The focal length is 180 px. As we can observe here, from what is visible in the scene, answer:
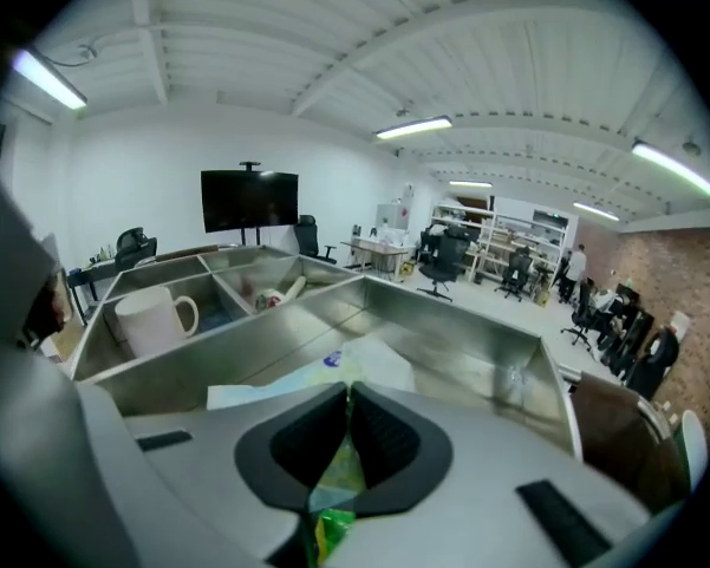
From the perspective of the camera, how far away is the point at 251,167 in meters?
1.960

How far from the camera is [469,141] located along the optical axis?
2.651 m

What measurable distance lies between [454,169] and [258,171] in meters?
5.126

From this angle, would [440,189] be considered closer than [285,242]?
No

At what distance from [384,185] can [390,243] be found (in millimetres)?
1834

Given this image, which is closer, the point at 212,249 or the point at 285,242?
the point at 212,249

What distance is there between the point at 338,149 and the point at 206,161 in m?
2.300

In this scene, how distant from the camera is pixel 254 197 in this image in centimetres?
216.0

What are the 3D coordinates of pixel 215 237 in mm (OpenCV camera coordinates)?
(-2164, -738, 2318)

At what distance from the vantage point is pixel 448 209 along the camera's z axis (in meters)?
5.469

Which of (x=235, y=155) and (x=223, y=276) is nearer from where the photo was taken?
(x=223, y=276)

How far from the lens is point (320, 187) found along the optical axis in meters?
3.091

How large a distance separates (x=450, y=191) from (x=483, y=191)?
109.6 cm

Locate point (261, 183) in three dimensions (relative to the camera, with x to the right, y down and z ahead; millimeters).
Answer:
(-1294, -1421, 2153)

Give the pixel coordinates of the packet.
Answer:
(367,363)

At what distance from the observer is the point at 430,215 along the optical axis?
17.442ft

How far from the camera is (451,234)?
272.6cm

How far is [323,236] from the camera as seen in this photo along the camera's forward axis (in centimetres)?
354.3
